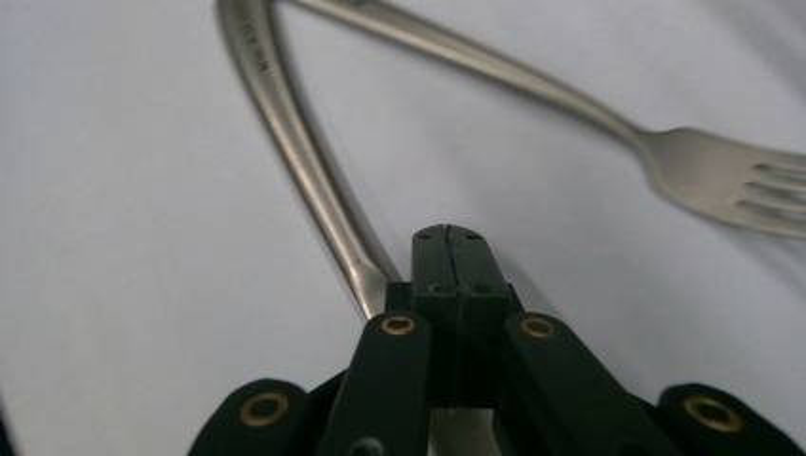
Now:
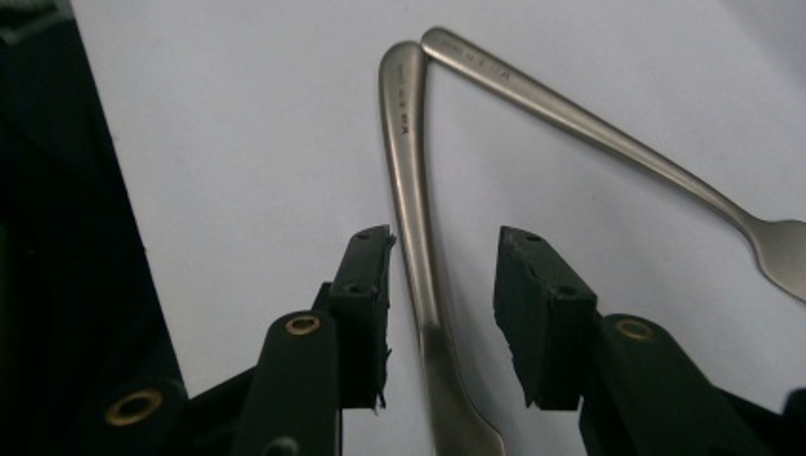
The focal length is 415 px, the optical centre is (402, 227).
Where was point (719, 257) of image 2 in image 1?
[609, 177]
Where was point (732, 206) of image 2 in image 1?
[619, 119]
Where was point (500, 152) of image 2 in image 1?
[362, 90]
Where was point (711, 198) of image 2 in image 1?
[596, 114]
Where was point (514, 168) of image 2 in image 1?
[378, 105]
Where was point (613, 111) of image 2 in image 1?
[484, 30]
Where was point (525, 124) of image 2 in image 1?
[388, 55]
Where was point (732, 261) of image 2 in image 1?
[623, 180]
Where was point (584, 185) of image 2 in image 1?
[457, 115]
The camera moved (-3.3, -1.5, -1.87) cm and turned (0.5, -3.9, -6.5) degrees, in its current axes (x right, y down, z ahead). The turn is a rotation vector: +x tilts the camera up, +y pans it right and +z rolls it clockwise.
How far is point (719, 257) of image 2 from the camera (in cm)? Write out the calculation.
In image 1: (609, 177)
Lens distortion: small
Without the rotation = (609, 177) rotated by (-0.5, 3.9, 6.5) degrees = (650, 205)
Parallax in x = 650 - 719 = -69 px
Pixels from centre = 650 - 402 = 248 px
Depth = (focal length * move right - pixels from centre * move ahead) / parallax = (415 * (-3.3) - 248 * (-1.87)) / (-69) = (-1369.5 - (-463.76)) / (-69) = -905.74 / (-69) = 13.1 cm
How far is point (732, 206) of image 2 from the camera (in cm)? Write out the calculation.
In image 1: (619, 119)
Lens distortion: small
Without the rotation = (619, 119) rotated by (-0.5, 3.9, 6.5) degrees = (667, 146)
Parallax in x = 667 - 732 = -65 px
Pixels from centre = 667 - 402 = 265 px
Depth = (focal length * move right - pixels from centre * move ahead) / parallax = (415 * (-3.3) - 265 * (-1.87)) / (-65) = (-1369.5 - (-495.55)) / (-65) = -873.95 / (-65) = 13.4 cm
